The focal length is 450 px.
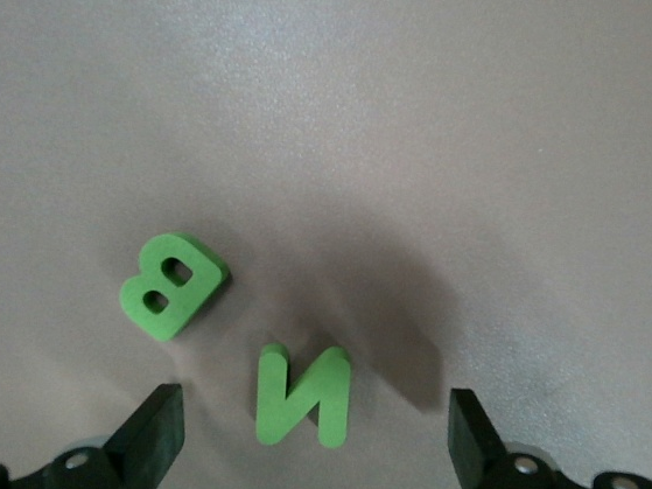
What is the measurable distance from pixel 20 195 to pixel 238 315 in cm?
7.9

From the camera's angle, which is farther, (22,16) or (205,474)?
(205,474)

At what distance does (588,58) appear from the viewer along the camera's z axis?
0.138 metres

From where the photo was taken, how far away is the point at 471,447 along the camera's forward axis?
121mm

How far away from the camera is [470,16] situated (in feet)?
0.449

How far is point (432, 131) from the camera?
142mm

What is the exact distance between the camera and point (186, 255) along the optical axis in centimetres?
14.1

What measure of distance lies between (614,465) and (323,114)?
0.161 m

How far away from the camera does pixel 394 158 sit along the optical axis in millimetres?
144

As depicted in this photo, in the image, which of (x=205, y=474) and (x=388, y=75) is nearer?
(x=388, y=75)

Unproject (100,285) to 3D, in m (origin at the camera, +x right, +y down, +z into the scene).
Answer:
(-0.074, 0.013, 0.151)

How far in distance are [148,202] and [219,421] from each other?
78mm

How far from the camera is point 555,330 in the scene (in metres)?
0.152

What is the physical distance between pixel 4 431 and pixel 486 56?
202mm

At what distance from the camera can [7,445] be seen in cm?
15.9

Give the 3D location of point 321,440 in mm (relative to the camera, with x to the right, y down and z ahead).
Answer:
(-1, 65, 151)

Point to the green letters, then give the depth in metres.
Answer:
(272, 399), 0.149 metres
